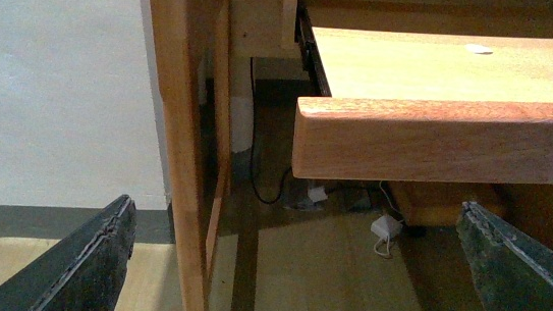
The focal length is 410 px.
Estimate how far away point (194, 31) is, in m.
0.447
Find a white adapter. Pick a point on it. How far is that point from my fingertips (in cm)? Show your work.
Where the fingertips would meet: at (295, 214), depth ~ 10.2 cm
White adapter: at (386, 226), depth ~ 103.8 cm
Forward = object depth - fingertip depth = 103.8 - 10.2 = 93.6 cm
Right of the fingertips ~ 31.4 cm
Down from the fingertips ~ 23.1 cm
Distance = sqrt(forward**2 + right**2 + down**2) = sqrt(93.6**2 + 31.4**2 + 23.1**2) = 101.4 cm
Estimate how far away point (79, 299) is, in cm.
7.5
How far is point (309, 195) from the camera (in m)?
1.135
